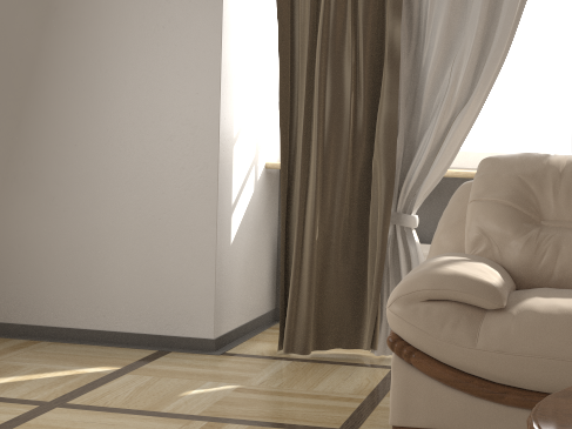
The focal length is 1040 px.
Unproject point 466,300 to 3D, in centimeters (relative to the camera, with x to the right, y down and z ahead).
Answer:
(52, 25, 294)

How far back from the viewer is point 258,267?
4996mm

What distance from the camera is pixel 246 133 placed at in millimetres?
4710

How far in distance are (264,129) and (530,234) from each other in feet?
6.19

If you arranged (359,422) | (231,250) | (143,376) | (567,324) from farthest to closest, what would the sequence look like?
(231,250), (143,376), (359,422), (567,324)

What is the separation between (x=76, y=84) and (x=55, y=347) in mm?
1117

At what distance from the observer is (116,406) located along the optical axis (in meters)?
3.53

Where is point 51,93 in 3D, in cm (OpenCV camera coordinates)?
(-99, -51, 457)

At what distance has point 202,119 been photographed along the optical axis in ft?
14.4

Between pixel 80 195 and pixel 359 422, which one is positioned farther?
pixel 80 195

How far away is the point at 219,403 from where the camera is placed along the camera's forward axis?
3581 millimetres

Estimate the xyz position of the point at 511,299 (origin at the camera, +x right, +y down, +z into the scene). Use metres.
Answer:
(0.67, 0.25, 3.04)

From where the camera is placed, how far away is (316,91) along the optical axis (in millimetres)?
4327

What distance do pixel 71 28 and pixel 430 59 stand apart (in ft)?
5.00

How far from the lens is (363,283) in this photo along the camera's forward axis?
14.6 ft

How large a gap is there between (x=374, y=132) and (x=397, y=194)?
28 cm

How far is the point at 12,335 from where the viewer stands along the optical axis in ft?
15.4

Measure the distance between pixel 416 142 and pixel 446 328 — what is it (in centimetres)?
158

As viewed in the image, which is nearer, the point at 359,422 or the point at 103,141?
the point at 359,422

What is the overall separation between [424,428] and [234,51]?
6.82 feet

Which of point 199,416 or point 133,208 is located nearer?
point 199,416

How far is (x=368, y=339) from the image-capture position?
4326mm

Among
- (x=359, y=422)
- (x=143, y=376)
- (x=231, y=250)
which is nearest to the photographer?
(x=359, y=422)
